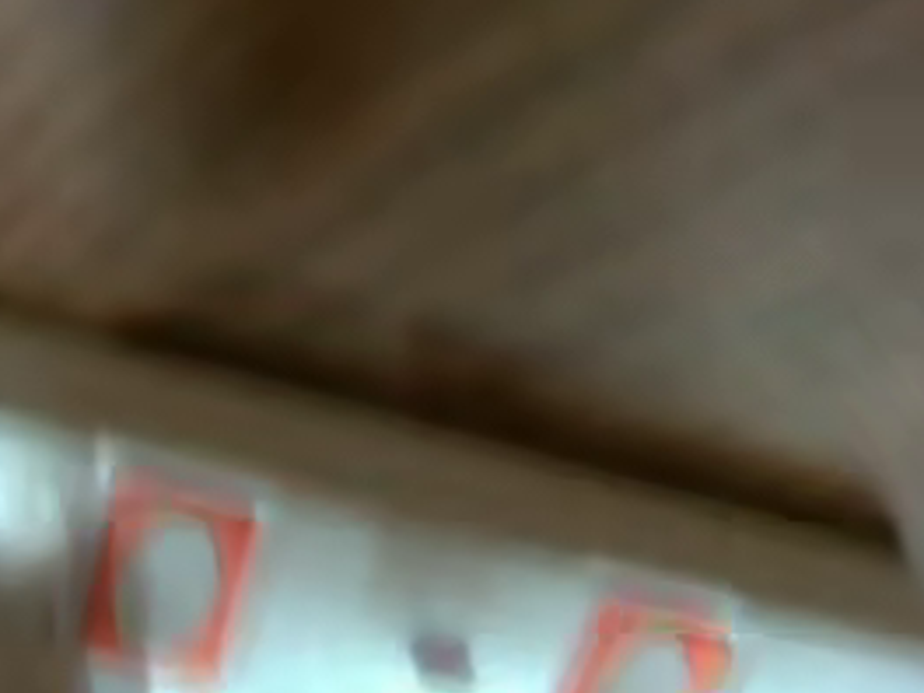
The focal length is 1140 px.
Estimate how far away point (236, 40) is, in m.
0.104
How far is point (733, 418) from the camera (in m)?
0.132
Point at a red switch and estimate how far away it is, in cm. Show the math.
Location: (180, 533)
Edges: (100, 562), (239, 597)
Size in the image = sqrt((239 - 100)**2 + (597 - 562)**2) = 143 px
Physical size ~ 1.5 cm
Distance from the camera = focal length * physical size / size in the image = 1140 * 1.5 / 143 = 12.0 cm
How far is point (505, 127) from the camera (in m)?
0.109
